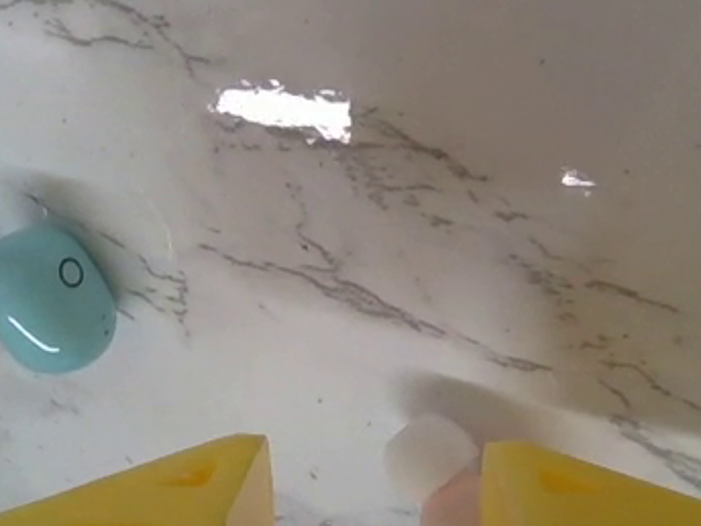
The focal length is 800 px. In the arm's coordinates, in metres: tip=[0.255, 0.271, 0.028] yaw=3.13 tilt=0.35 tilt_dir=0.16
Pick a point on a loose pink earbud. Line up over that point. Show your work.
Loose pink earbud: pixel (445, 518)
Going straight down, the gripper lands at: (421, 379)
Gap right in the picture ≈ 0.006 m
Gap up in the picture ≈ -0.013 m
Picture right, in the arm's axes = (cos(yaw), sin(yaw)) = (cos(3.13), sin(3.13)) = (-1.000, 0.012)
Picture up, in the arm's axes = (-sin(yaw), cos(yaw)) = (-0.012, -1.000)
Move = gap right · picture right + gap up · picture up = 0.006 · (-1.000, 0.012) + (-0.013) · (-0.012, -1.000) = (-0.006, 0.013) m
Goal = tip + move = (0.255, 0.271) + (-0.006, 0.013) = (0.249, 0.284) m
Distance to move = √((-0.006)² + 0.013²) = 0.014 m
Lined up before the move (within 0.02 m)? 0.014 < 0.02, so yes
